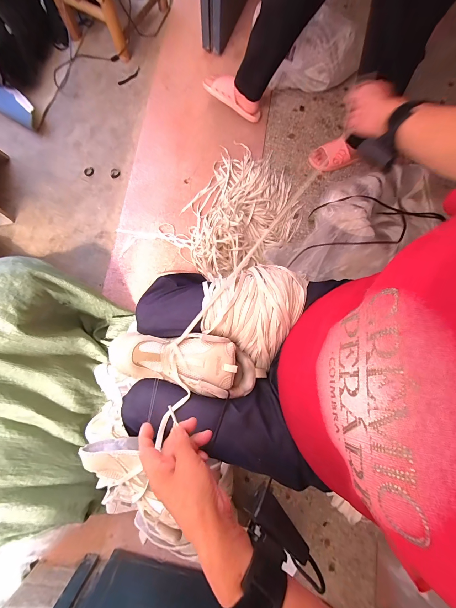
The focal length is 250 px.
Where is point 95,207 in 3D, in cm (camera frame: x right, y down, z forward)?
(-50.4, -36.7, 95.1)

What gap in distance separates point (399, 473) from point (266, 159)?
1.07 m

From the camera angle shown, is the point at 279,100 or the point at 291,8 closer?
the point at 291,8

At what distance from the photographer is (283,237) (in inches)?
36.58

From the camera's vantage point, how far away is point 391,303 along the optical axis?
179 mm

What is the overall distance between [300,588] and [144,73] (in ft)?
5.05

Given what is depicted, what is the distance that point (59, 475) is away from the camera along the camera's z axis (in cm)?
66.1

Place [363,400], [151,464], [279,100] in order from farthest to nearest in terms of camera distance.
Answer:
[279,100] → [151,464] → [363,400]

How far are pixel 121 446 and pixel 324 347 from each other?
374 millimetres

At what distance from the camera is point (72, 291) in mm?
705

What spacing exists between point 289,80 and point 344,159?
39.4cm

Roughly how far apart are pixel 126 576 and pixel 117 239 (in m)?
0.99

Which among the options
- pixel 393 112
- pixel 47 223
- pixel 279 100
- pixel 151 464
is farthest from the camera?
pixel 279 100

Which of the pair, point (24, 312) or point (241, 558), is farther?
point (24, 312)

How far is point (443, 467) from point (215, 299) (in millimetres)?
327

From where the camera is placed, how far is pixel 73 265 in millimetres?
878

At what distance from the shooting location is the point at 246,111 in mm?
987

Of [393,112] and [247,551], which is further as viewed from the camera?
[393,112]

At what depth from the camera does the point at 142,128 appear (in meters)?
1.00

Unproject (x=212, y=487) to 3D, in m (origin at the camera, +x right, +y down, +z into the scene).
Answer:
(-0.015, 0.184, 0.250)

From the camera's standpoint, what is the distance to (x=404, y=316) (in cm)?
16.8

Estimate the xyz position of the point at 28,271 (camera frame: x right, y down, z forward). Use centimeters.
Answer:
(-49.6, -8.0, 62.1)

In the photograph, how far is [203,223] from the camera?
91.8 cm
